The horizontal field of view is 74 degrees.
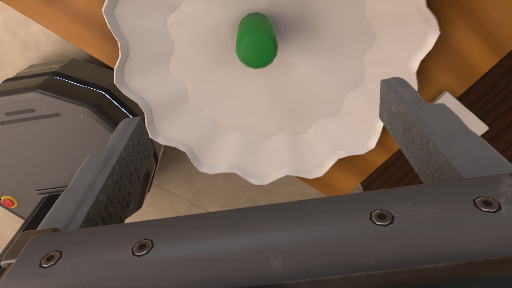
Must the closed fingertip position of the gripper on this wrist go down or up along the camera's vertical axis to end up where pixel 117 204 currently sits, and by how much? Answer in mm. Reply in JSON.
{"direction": "down", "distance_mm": 36}

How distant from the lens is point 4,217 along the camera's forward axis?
1.43 meters

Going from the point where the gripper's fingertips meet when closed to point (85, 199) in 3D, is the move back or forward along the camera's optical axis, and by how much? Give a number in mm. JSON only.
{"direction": "back", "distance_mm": 50}

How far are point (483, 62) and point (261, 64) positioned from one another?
8.65 inches

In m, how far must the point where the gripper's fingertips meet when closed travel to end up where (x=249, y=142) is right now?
0.19

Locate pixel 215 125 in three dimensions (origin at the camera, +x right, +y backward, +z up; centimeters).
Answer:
(-4.1, -34.5, 1.9)

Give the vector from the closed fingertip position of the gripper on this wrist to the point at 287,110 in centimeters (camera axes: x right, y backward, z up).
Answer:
(2.9, -17.6, 2.0)

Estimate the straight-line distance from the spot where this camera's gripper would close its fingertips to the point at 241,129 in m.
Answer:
0.19

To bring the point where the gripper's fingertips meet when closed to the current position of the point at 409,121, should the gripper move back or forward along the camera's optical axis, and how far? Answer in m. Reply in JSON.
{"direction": "back", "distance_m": 0.038}

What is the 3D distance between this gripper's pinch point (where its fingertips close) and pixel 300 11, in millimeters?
164

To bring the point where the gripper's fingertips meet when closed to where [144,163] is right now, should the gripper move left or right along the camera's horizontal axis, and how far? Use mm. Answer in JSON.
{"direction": "left", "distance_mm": 54}

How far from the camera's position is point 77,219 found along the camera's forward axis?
105 mm

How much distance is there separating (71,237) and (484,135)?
3.570 feet

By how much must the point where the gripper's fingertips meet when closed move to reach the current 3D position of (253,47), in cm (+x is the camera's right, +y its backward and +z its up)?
(-0.4, -8.5, 5.7)

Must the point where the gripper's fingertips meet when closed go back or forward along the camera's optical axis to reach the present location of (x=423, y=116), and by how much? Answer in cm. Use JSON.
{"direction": "back", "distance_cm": 4.1}

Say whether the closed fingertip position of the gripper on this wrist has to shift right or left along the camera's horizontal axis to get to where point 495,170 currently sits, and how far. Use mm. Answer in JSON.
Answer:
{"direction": "right", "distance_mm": 63}

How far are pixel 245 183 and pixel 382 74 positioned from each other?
3.497 ft

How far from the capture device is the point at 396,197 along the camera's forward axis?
0.07m

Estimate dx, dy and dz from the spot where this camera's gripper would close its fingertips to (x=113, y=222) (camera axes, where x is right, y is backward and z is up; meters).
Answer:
(-0.053, 0.041, -0.041)

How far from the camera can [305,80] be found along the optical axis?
1.058ft
